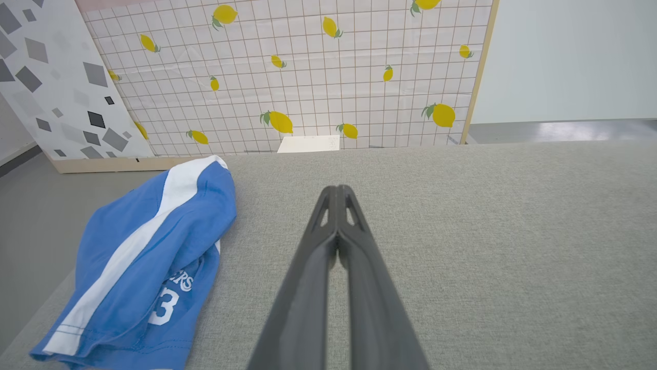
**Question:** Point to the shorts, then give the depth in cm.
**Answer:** [142, 267], 21.1 cm

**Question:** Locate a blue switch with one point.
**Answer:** I can't spot any blue switch.

